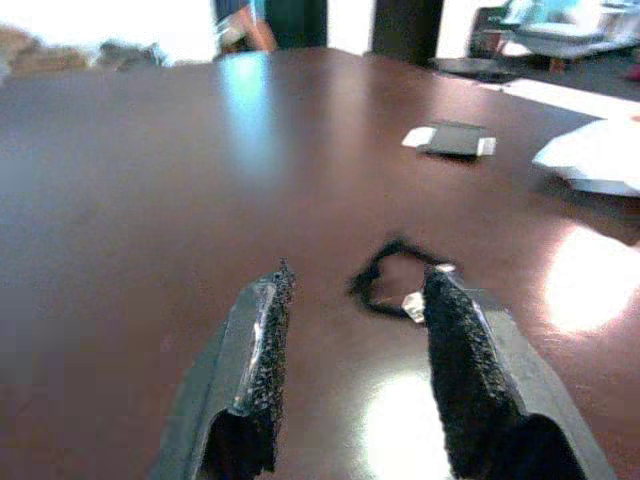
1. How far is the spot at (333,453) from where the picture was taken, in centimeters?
14.9cm
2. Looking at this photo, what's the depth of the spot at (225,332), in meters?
0.080m
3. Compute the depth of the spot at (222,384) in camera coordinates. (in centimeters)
7.1cm
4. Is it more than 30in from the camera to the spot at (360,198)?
no
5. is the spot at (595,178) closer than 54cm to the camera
yes
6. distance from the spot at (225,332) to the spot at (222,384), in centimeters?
1.2cm
